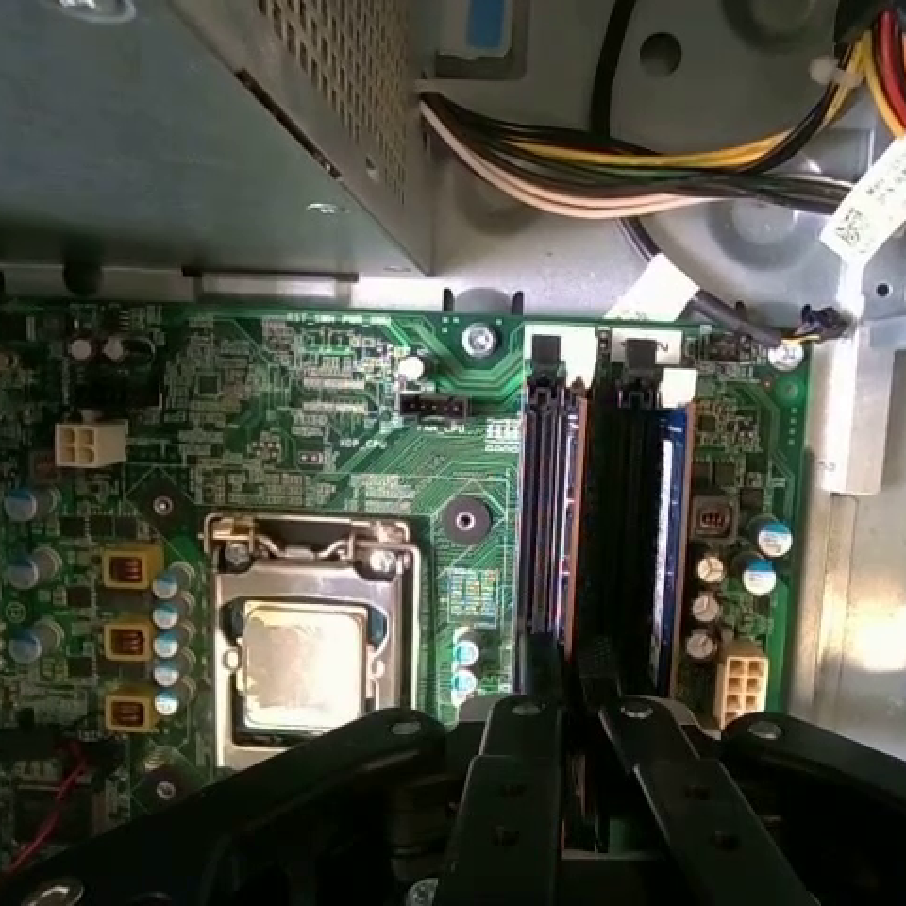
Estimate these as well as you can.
Would a 1.7cm gap between the fingers be wide enough for the square silver processor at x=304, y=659?
no
In which horizontal direction must the green motherboard at x=208, y=533 be translated to be centred in the frame?
right
